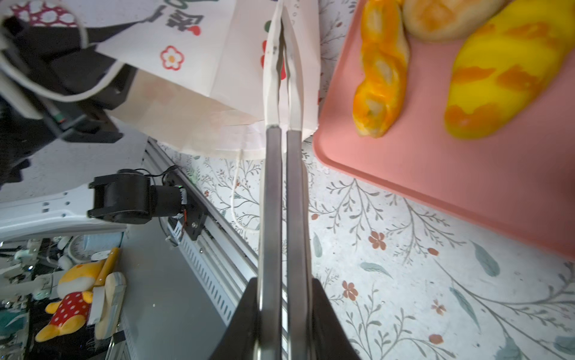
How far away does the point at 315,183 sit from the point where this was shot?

approx. 10.6 inches

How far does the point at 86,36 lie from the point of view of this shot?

approx. 6.2 inches

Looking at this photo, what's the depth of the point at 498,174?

approx. 6.5 inches

